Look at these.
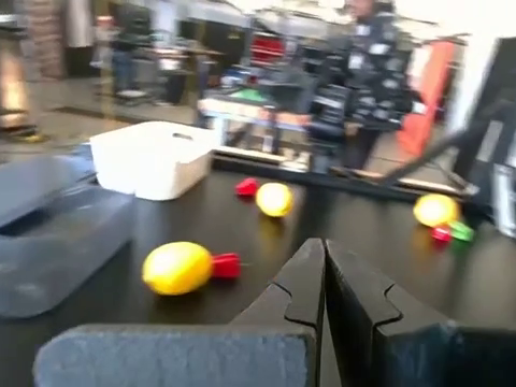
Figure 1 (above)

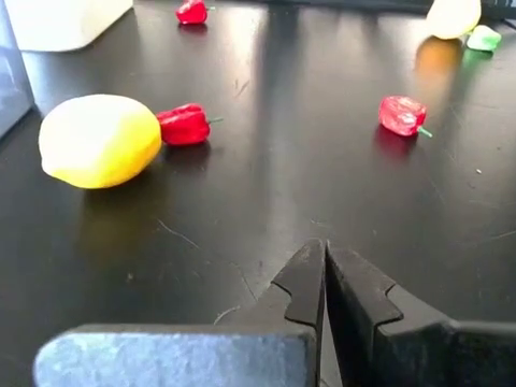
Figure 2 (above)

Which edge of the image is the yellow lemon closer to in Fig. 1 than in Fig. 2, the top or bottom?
bottom
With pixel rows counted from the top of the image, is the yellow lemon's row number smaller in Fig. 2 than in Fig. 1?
yes
